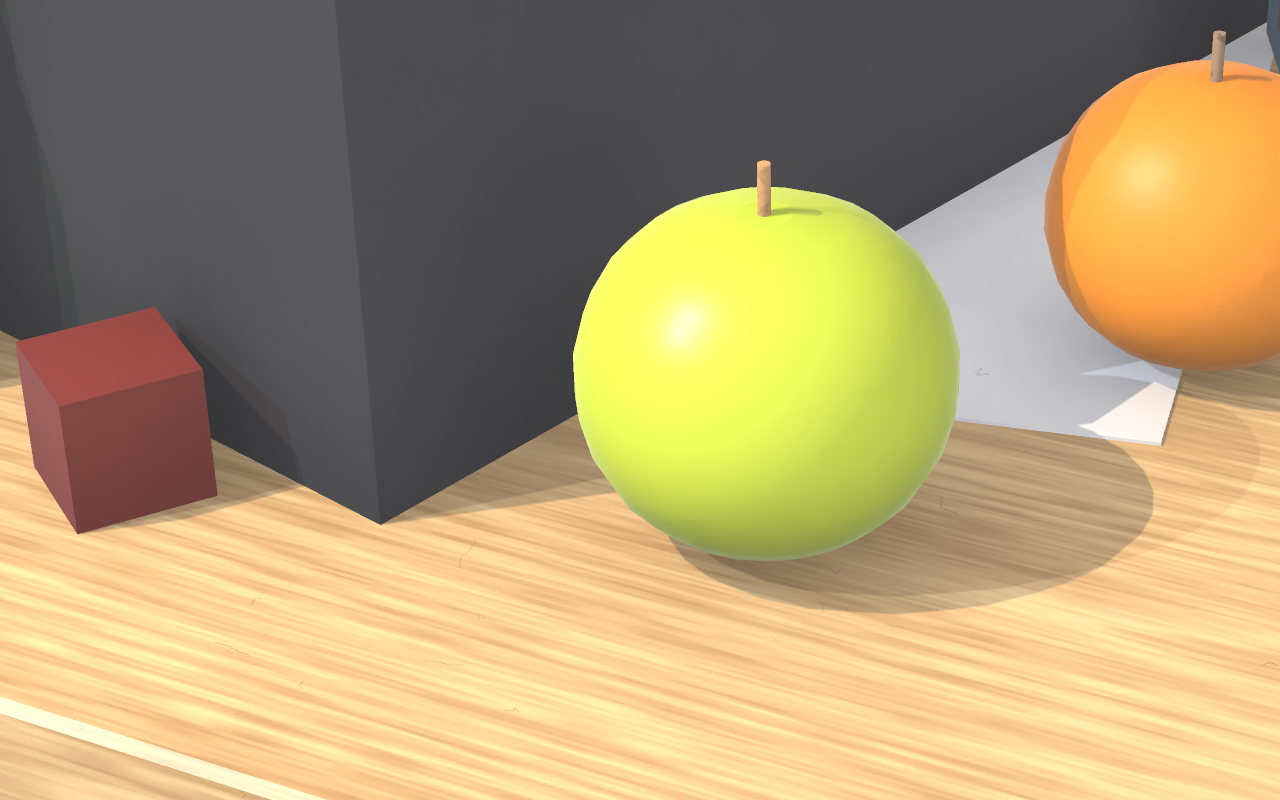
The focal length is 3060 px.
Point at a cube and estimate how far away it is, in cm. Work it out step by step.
Pixel: (117, 419)
Edges: (94, 322), (142, 515)
Size in the image = √((142 − 94)² + (515 − 322)²) = 199 px
True size ≈ 4.0 cm
Depth = focal length × true size ÷ size in the image = 3060 × 4.0 ÷ 199 = 61.5 cm
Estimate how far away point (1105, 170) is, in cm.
60.9
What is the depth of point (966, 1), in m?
0.685
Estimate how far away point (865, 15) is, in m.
0.659
